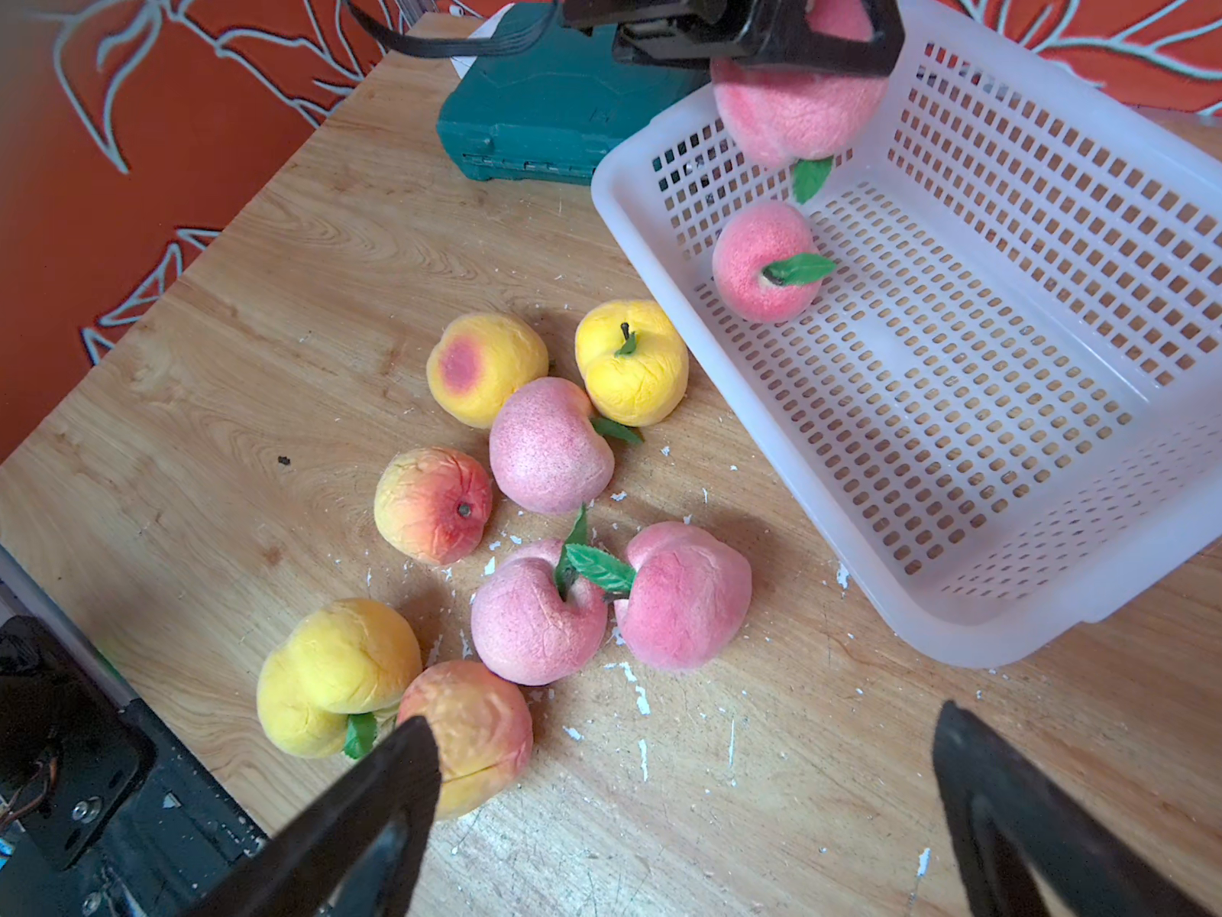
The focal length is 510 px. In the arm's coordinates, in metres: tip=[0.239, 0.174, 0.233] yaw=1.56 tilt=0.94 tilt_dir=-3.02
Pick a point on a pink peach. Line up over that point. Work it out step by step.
Pink peach: pixel (537, 632)
Where the gripper would land: (759, 731)
Offset right in the image ≈ -0.107 m
Offset up in the image ≈ 0.042 m
Image right, in the arm's axes = (cos(yaw), sin(yaw)) = (cos(1.56), sin(1.56)) = (0.011, 1.000)
Image up, in the arm's axes = (-sin(yaw), cos(yaw)) = (-1.000, 0.011)
Move = offset right * image right + offset up * image up = -0.107 * (0.011, 1.000) + 0.042 * (-1.000, 0.011) = (-0.043, -0.107) m
Goal = tip + move = (0.239, 0.174) + (-0.043, -0.107) = (0.196, 0.067) m
Distance to move = sqrt((-0.043)^2 + (-0.107)^2) = 0.115 m
Already lined up (within 0.02 m)? 0.115 >= 0.02, so no
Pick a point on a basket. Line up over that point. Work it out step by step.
Basket: pixel (1087, 345)
Where the gripper would land: (759, 731)
Offset right in the image ≈ 0.224 m
Offset up in the image ≈ 0.211 m
Image right, in the arm's axes = (cos(yaw), sin(yaw)) = (cos(1.56), sin(1.56)) = (0.011, 1.000)
Image up, in the arm's axes = (-sin(yaw), cos(yaw)) = (-1.000, 0.011)
Move = offset right * image right + offset up * image up = 0.224 * (0.011, 1.000) + 0.211 * (-1.000, 0.011) = (-0.209, 0.226) m
Goal = tip + move = (0.239, 0.174) + (-0.209, 0.226) = (0.030, 0.400) m
Distance to move = sqrt((-0.209)^2 + 0.226^2) = 0.308 m
Already lined up (within 0.02 m)? 0.308 >= 0.02, so no
